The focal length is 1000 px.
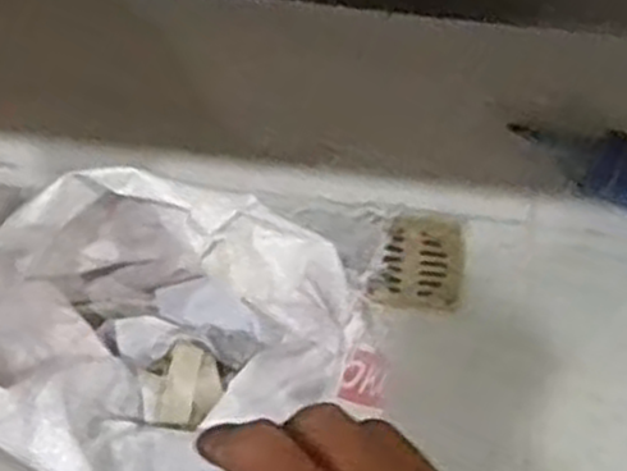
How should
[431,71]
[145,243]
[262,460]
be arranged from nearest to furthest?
1. [262,460]
2. [145,243]
3. [431,71]

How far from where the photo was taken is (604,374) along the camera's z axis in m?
0.954

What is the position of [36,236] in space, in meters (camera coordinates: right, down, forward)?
(-0.190, 0.000, 0.676)

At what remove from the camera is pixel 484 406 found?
0.921 m

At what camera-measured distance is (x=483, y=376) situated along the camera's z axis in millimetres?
936

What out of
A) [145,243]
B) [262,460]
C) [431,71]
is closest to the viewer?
[262,460]

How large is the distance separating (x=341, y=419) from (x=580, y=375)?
26.85 inches

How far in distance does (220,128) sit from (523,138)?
0.298m

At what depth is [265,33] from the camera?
3.308 feet

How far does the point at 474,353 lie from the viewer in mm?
943

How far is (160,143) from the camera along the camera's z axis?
1045 mm

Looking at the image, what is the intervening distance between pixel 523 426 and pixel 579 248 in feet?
0.620

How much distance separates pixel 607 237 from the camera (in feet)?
3.300

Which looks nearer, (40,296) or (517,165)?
(40,296)

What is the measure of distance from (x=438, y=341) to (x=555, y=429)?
132 millimetres

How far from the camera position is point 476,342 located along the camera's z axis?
0.947m

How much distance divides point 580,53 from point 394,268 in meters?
0.253

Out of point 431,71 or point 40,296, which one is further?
point 431,71

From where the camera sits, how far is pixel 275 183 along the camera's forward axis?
0.998 meters

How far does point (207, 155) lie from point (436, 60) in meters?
0.243

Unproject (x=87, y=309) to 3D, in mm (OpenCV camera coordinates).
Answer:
(-204, 66, 887)

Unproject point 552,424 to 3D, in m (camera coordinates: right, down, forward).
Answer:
(0.217, 0.173, 0.926)
